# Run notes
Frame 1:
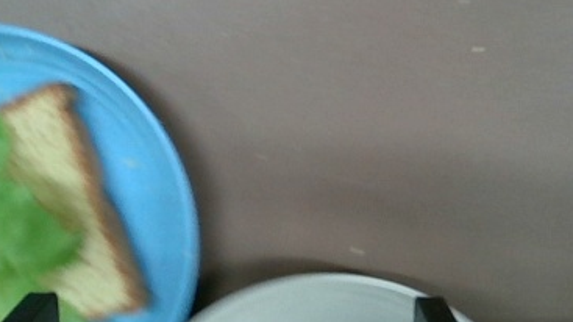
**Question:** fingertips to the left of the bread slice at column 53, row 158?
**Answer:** No.

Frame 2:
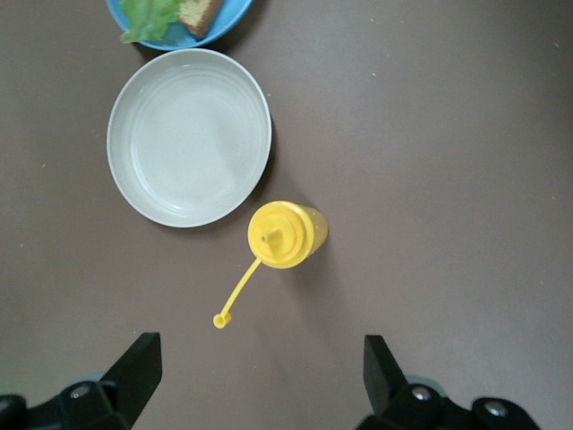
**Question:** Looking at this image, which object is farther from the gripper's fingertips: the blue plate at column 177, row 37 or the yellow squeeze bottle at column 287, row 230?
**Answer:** The blue plate.

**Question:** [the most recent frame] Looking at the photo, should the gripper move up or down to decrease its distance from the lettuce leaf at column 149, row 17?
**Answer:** Up.

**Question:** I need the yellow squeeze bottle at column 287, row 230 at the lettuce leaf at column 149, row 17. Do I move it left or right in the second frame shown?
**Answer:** Left.

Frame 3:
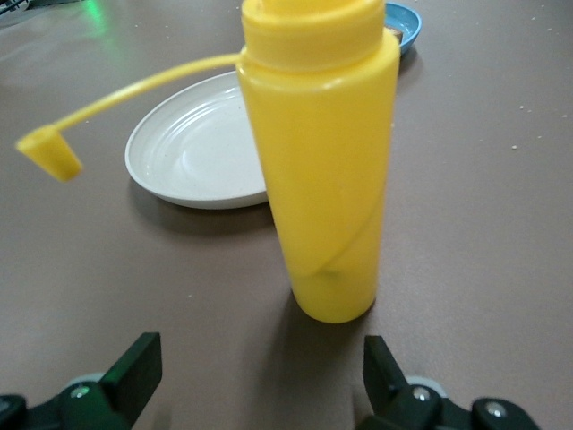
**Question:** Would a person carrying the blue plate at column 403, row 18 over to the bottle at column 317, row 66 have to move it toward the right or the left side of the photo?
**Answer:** Left.

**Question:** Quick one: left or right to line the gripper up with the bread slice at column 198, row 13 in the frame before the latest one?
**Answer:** Left.

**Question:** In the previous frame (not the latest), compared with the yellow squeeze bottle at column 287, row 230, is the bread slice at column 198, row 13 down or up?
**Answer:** Up.

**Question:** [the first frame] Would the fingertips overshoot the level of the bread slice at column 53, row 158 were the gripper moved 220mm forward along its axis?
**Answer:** Yes.

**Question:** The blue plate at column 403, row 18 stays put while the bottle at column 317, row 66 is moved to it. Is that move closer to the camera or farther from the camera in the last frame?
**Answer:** Farther.

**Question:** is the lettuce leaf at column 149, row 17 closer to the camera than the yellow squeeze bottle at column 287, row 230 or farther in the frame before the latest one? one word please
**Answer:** Farther.

